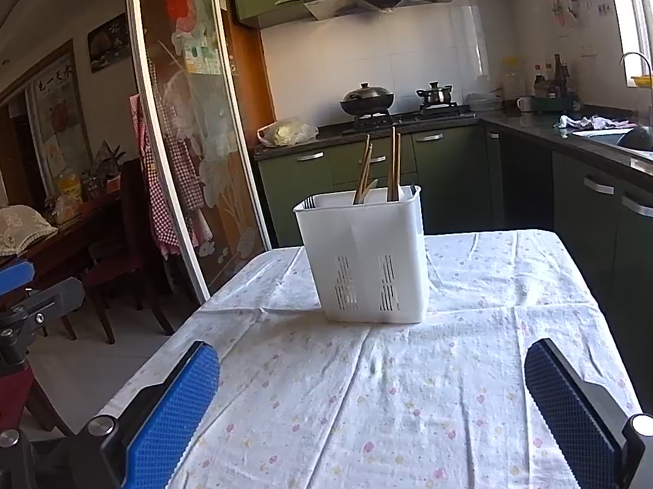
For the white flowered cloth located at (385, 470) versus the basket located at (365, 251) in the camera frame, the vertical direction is down.
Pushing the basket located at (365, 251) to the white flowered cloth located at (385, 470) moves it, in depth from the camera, closer
